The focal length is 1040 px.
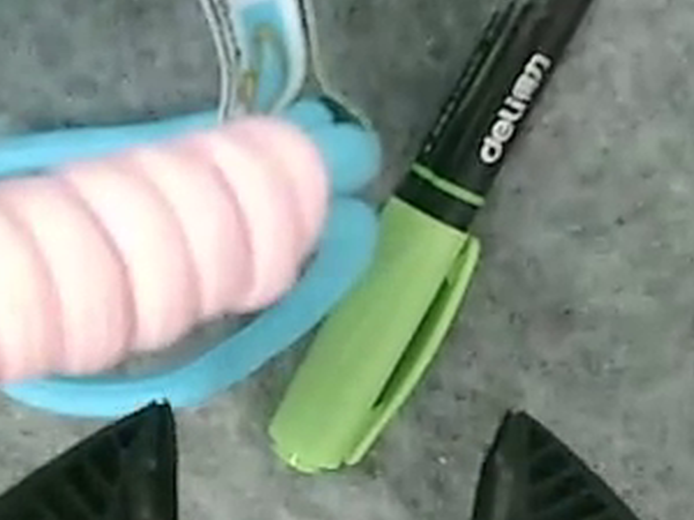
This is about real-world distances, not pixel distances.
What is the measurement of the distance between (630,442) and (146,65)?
3.56 inches

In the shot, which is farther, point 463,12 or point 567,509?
point 463,12

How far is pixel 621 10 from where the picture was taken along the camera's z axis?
14.7 cm

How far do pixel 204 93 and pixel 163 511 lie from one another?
0.190ft

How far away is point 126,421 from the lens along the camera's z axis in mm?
124

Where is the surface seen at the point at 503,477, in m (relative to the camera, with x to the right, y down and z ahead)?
(0.017, 0.024, 0.118)

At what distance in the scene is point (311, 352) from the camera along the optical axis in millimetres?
148

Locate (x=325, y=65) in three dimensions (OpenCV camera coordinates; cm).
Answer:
(-0.3, -2.7, 14.4)

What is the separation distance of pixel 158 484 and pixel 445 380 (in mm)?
53

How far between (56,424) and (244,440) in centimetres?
2.8

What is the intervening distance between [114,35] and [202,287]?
5.0 centimetres

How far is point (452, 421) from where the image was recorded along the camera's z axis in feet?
0.516

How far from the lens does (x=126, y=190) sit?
10.2cm

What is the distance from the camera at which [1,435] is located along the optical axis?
15.1 cm

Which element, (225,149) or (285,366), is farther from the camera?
(285,366)

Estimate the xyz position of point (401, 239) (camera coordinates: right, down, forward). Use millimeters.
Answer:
(7, -3, 144)

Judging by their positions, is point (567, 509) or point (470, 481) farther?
point (470, 481)

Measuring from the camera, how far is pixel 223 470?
155 mm

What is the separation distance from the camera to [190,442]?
0.154m

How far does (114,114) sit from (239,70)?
18mm

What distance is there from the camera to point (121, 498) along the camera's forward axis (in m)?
0.112
